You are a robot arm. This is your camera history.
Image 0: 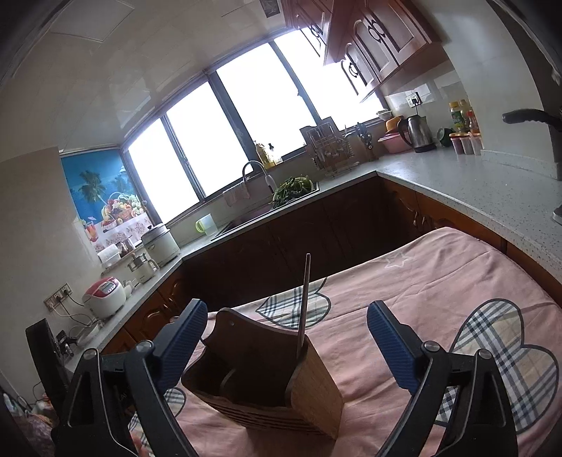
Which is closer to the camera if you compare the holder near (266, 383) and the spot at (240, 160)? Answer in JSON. {"result": "holder near (266, 383)"}
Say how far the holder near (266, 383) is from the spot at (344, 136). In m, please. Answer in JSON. {"result_m": 1.55}
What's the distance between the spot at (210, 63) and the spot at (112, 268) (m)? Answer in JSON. {"result_m": 2.03}
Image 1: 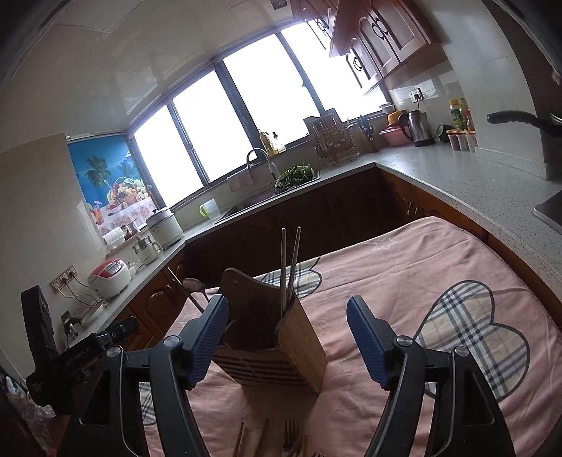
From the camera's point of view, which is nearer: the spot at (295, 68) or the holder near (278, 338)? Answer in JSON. {"result": "holder near (278, 338)"}
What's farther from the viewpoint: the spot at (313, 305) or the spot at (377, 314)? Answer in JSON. {"result": "spot at (313, 305)"}
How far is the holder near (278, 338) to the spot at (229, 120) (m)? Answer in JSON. {"result_m": 2.11}
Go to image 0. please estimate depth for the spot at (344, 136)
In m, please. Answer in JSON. {"result_m": 1.37}
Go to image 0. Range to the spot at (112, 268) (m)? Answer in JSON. {"result_m": 1.32}
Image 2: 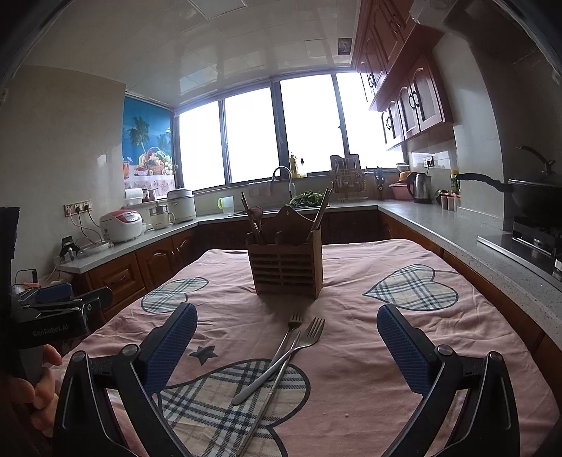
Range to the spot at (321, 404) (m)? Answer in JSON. {"result_m": 0.19}
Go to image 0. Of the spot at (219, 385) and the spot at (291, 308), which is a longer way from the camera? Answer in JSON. {"result": "spot at (291, 308)"}
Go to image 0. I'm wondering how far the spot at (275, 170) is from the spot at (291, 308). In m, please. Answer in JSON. {"result_m": 1.41}
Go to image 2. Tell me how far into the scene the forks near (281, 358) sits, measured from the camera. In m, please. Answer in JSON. {"result_m": 0.26}
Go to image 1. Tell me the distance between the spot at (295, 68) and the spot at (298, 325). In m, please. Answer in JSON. {"result_m": 2.10}
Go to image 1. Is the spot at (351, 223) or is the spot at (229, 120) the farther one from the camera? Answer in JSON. {"result": "spot at (229, 120)"}
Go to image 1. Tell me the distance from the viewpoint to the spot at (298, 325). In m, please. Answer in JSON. {"result_m": 0.23}
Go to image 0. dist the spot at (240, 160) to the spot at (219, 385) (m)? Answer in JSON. {"result_m": 1.95}
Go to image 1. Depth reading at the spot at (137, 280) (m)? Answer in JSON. {"result_m": 1.13}
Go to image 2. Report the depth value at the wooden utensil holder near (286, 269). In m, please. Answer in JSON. {"result_m": 0.44}
